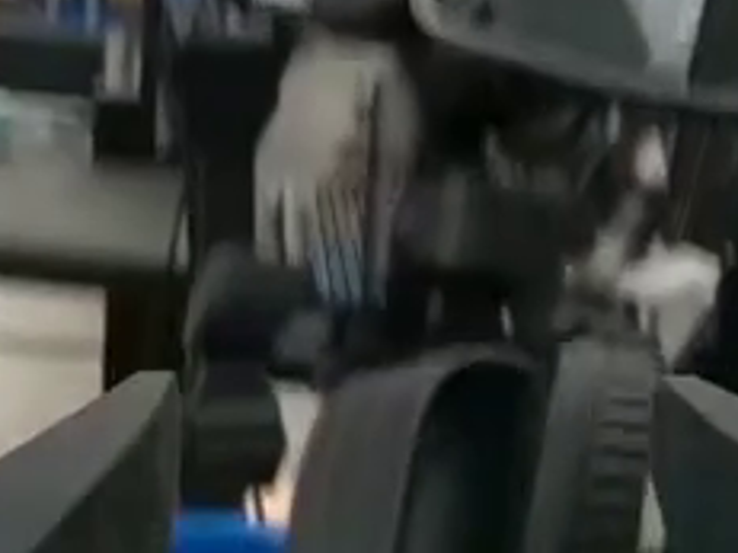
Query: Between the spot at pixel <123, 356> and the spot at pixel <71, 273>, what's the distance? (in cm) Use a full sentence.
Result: Going straight from the spot at pixel <123, 356> to the spot at pixel <71, 273> covers 9.8 cm.
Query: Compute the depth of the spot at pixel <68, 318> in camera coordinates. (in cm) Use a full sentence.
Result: Relative to the camera, the spot at pixel <68, 318> sits at a depth of 302.7 cm.
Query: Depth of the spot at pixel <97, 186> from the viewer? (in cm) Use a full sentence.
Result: In camera coordinates, the spot at pixel <97, 186> has a depth of 114.4 cm.
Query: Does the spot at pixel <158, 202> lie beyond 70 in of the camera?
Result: no
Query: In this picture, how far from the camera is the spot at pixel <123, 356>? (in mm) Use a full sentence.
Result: The spot at pixel <123, 356> lies at roughly 1019 mm from the camera.
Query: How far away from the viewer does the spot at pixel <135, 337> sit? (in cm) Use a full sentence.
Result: The spot at pixel <135, 337> is at a depth of 100.6 cm.
